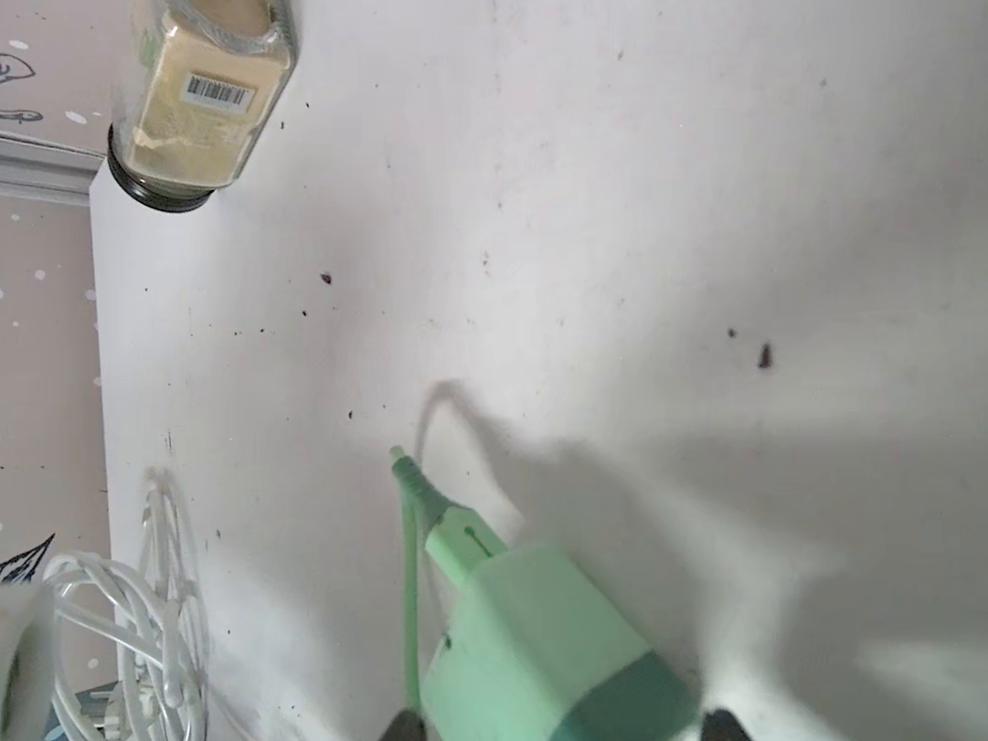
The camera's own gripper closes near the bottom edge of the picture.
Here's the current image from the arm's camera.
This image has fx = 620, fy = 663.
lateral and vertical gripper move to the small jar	124mm left; 82mm up.
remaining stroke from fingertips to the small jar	179mm.
